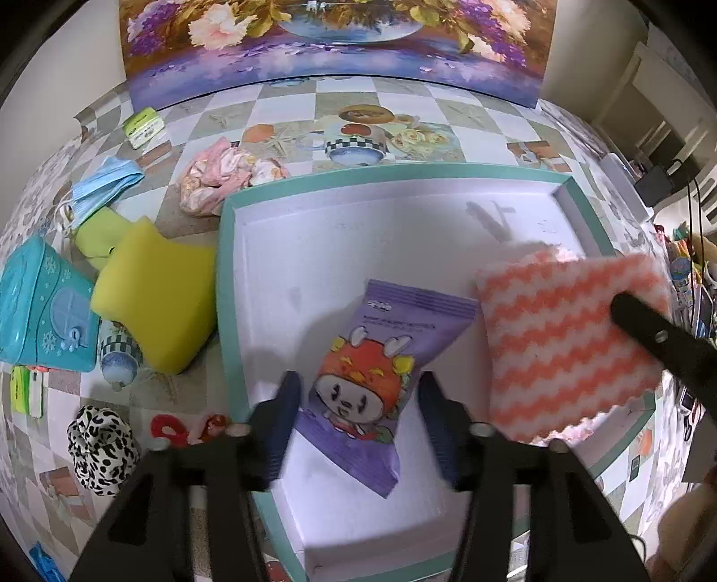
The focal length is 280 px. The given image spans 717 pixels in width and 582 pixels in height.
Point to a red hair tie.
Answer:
(170,430)

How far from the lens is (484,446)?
0.220 feet

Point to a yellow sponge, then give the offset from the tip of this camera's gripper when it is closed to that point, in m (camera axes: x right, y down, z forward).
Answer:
(156, 290), offset (-0.110, -0.044, -0.009)

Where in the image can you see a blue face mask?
[102, 187]

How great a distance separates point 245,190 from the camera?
5.59 inches

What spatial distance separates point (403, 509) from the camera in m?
0.12

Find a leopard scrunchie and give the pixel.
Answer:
(101, 442)

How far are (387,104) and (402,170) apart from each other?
0.445 ft

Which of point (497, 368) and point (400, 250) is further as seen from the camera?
point (400, 250)

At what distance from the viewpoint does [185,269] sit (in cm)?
12.7

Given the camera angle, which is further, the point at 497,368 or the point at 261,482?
the point at 497,368

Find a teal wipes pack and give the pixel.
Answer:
(40, 309)

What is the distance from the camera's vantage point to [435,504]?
0.12 meters

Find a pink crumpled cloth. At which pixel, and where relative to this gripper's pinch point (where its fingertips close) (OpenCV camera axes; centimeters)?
(224, 173), offset (-8.8, -12.4, 2.2)

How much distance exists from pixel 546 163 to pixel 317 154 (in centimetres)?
24.8

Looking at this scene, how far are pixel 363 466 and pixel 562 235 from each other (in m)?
0.23

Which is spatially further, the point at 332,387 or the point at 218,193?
the point at 218,193

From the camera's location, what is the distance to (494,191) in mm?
191

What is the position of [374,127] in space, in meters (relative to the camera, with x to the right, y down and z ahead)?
(0.016, -0.163, 0.210)

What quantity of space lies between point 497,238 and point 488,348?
0.272 feet

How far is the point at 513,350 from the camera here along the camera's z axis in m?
0.13

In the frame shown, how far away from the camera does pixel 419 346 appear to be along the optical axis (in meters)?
0.10

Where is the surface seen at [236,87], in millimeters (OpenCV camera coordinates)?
(-152, -277, 238)
